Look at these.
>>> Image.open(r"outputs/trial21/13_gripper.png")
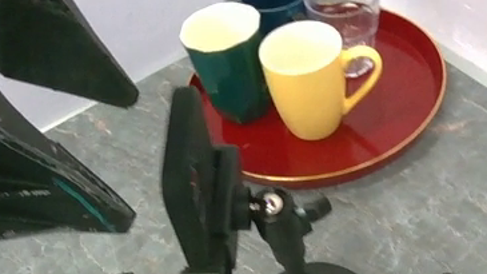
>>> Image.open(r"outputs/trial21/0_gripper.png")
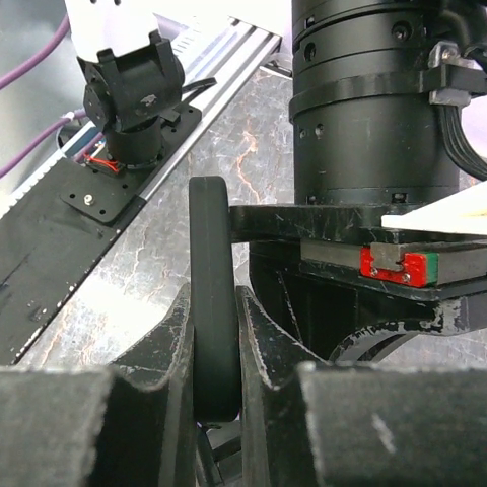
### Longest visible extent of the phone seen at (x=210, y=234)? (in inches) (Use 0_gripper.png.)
Approximately 3 inches.

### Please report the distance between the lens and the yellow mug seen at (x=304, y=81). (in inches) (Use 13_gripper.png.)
Approximately 19 inches.

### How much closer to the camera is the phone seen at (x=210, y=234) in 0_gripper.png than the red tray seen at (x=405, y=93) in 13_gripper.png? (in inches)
19 inches.

